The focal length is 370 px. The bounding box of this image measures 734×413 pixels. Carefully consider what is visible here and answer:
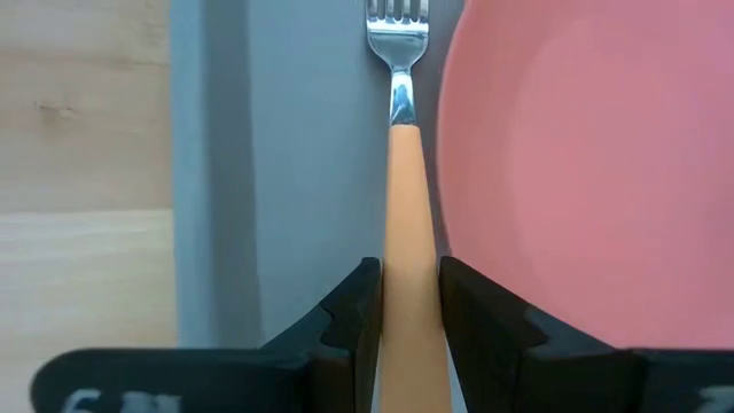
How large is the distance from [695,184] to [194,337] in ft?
0.799

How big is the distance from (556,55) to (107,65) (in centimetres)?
18.0

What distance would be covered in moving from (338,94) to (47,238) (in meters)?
0.105

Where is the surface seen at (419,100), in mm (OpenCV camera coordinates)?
(20, -45, 151)

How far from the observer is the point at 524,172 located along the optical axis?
161 millimetres

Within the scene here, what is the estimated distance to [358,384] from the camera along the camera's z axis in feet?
0.220

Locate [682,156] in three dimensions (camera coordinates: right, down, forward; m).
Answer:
(0.164, -0.028, 0.192)

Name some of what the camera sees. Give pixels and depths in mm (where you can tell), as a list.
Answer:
- tines (395, 15)
- tan-handled fork (400, 137): 120 mm
- plate (574, 172): 169 mm

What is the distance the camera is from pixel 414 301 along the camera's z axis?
0.316 feet

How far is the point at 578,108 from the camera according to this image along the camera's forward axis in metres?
0.172

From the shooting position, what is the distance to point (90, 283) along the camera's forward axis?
0.373 ft

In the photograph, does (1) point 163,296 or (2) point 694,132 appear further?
(2) point 694,132

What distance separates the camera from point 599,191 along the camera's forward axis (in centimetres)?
17.3

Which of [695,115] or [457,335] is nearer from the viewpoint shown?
[457,335]

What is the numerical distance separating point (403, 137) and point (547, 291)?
9.6cm

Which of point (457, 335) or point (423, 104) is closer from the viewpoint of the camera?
point (457, 335)

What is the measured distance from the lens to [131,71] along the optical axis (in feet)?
0.396

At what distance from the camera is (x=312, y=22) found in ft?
0.457
